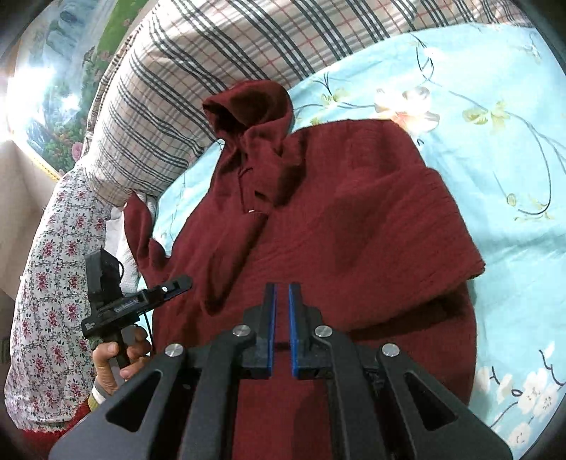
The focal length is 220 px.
Work out which of the spot at x=425, y=106 and the spot at x=196, y=87 is closer to the camera. the spot at x=425, y=106
From where this photo was taken, how far away is the spot at x=276, y=88? 0.307 m
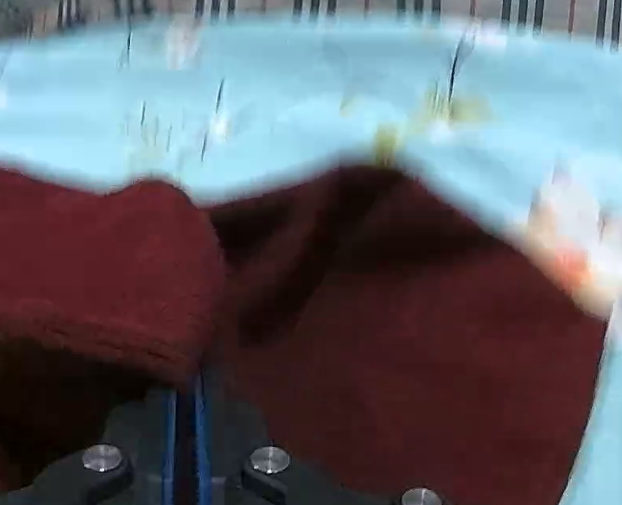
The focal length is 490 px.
Work out which of the spot at x=367, y=414 and the spot at x=80, y=112 is closer to the camera. the spot at x=367, y=414
From where this photo was taken, how far away is the spot at x=593, y=337? 0.198 m
